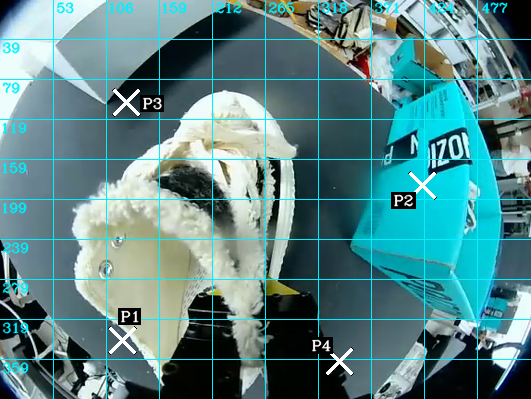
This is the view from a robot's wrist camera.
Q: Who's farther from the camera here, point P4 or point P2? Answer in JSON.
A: {"estimate": "point P4"}
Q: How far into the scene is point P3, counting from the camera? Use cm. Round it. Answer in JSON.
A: {"estimate_cm": 19}
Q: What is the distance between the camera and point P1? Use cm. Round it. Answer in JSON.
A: {"estimate_cm": 16}
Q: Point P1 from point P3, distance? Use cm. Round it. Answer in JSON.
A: {"estimate_cm": 34}
